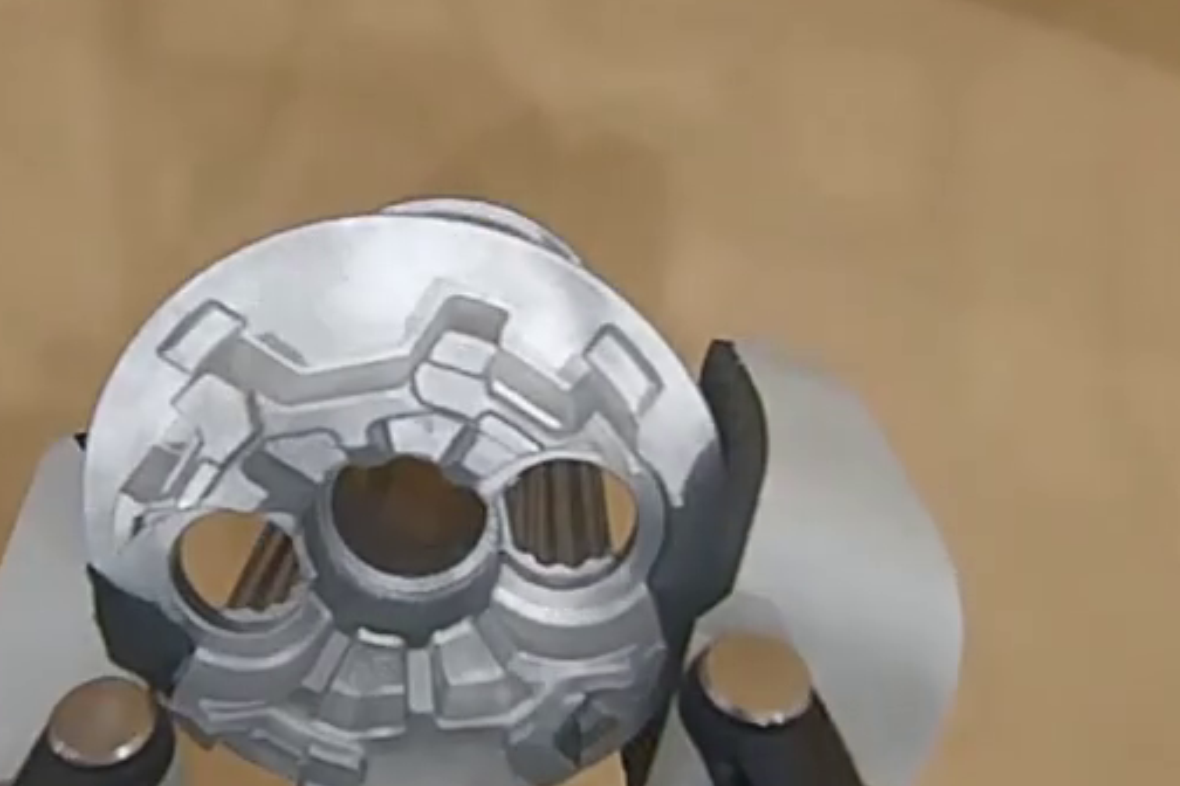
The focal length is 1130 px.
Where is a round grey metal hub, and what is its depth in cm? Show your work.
Location: (431, 408)
Edges: (262, 240), (562, 777)
Size in pixels = √((562 − 262)² + (777 − 240)²) = 615 px
Physical size ≈ 6.0 cm
Depth = focal length × physical size ÷ size in pixels = 1130 × 6.0 ÷ 615 = 11.0 cm
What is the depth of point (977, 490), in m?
0.20
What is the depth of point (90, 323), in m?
0.19
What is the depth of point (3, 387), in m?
0.19
